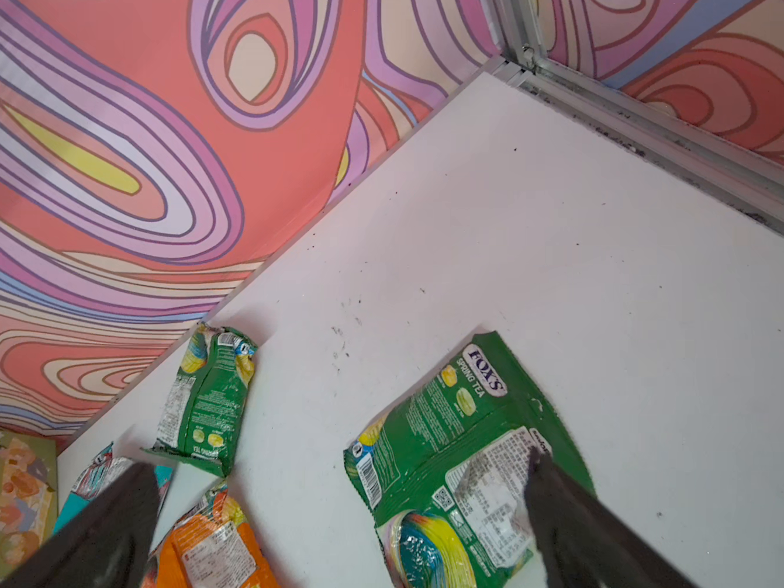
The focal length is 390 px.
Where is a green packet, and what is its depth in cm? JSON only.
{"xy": [437, 463], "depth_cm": 27.7}
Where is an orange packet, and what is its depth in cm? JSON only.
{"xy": [207, 570], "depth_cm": 34.1}
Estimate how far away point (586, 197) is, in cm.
33.9
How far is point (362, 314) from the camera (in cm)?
41.5
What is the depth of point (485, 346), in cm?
31.2
